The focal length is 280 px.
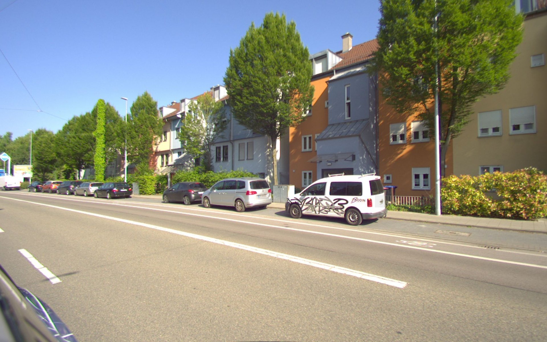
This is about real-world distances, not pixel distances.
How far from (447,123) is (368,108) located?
4836 mm

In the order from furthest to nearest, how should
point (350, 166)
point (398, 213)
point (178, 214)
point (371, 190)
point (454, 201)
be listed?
point (350, 166) → point (178, 214) → point (398, 213) → point (454, 201) → point (371, 190)

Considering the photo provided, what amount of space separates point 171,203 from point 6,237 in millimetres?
11769

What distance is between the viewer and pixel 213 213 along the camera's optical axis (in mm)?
15911

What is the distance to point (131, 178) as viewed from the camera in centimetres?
3048

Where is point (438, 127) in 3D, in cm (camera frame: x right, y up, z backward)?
(810, 197, -1357)

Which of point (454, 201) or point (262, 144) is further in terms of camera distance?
point (262, 144)

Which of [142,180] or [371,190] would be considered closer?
[371,190]

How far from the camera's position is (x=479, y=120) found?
48.0 ft

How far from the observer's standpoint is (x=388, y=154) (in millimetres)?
17698

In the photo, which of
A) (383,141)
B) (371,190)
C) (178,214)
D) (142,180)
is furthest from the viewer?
(142,180)

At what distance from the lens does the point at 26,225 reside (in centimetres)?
982

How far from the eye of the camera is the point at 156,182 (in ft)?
99.2

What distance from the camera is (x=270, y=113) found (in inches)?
730

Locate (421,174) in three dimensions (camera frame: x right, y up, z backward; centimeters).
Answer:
(881, -27, -1642)

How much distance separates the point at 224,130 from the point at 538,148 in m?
19.7

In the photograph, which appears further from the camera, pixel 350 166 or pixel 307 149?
pixel 307 149

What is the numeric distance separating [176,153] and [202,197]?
61.7 feet

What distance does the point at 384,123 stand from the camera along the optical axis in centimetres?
1794

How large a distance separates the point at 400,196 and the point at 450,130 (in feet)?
17.1

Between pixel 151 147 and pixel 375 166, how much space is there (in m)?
24.5

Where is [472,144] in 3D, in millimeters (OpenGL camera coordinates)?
(10571, 1305, -14803)

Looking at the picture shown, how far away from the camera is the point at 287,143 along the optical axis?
2526 centimetres
